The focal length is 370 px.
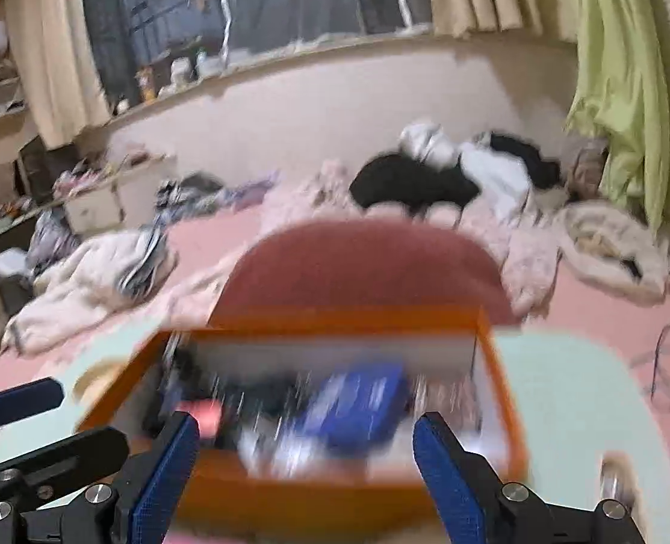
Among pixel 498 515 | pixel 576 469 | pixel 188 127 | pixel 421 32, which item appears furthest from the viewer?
pixel 188 127

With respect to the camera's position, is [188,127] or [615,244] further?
[188,127]

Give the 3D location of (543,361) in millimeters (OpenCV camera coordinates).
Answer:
(184, 71, 280)

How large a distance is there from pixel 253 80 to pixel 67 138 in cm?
101.2

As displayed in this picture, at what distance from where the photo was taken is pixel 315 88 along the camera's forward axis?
127.9cm

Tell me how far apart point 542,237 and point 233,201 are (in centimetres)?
106.8

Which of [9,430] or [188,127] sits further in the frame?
[188,127]

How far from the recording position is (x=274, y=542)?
0.547 feet

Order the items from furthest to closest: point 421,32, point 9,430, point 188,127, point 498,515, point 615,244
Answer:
1. point 188,127
2. point 421,32
3. point 615,244
4. point 9,430
5. point 498,515

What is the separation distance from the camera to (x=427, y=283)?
38.4cm

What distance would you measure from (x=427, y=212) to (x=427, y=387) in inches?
31.80

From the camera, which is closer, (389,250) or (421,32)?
(389,250)

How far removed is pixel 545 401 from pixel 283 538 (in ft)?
0.70

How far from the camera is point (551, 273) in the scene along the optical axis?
680 mm

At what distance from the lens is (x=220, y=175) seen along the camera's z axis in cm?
151.5

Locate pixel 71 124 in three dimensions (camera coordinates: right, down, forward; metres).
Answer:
(-1.251, -0.780, 1.368)

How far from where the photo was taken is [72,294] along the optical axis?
0.81m

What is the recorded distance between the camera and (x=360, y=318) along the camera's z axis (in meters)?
0.27

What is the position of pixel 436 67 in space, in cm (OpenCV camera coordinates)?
(36.7, -72.9, 112.5)

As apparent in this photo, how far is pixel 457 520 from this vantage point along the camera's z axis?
0.230 feet

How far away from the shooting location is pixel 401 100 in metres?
1.22

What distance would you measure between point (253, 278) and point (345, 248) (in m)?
0.11

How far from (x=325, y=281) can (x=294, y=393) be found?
0.536ft
